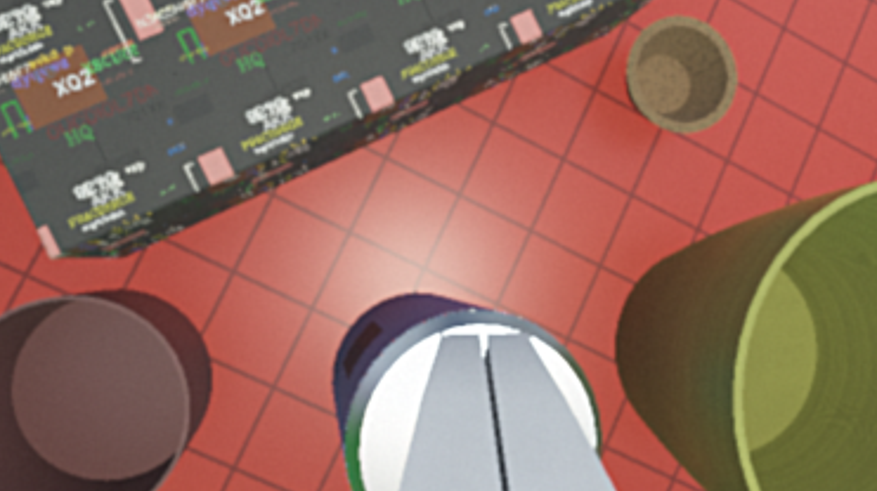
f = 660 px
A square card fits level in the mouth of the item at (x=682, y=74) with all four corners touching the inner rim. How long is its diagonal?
about 43 millimeters

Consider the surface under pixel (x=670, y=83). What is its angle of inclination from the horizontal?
about 0 deg

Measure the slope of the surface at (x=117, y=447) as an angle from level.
about 0 deg

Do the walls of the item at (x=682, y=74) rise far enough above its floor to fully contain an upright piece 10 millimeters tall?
yep

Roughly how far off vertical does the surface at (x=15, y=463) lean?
about 0 deg

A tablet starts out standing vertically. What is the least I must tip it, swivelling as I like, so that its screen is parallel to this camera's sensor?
about 79 deg

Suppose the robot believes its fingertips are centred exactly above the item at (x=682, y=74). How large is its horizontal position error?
about 163 millimeters

